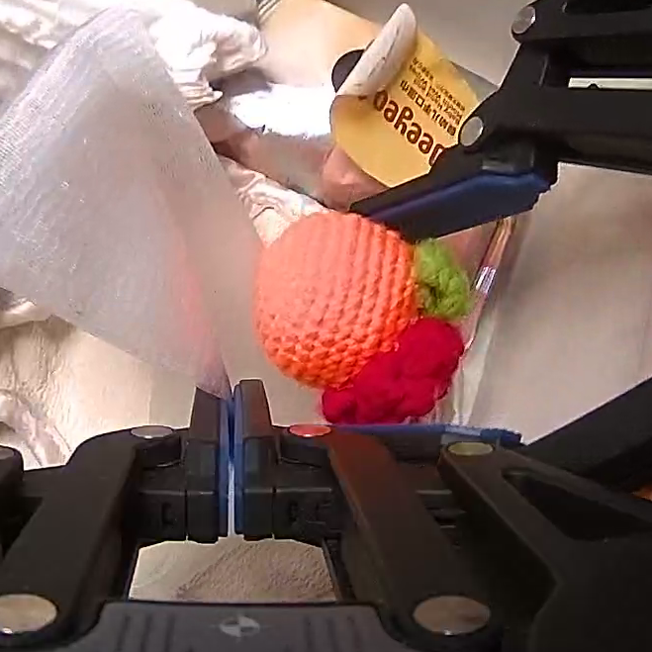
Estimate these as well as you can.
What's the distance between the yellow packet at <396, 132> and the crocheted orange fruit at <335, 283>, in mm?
Roughly 63 mm.
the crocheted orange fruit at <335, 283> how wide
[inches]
Roughly 1.5 in.
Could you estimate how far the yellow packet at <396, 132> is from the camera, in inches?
Roughly 8.1 in.
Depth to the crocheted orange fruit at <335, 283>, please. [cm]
Roughly 16.2 cm.
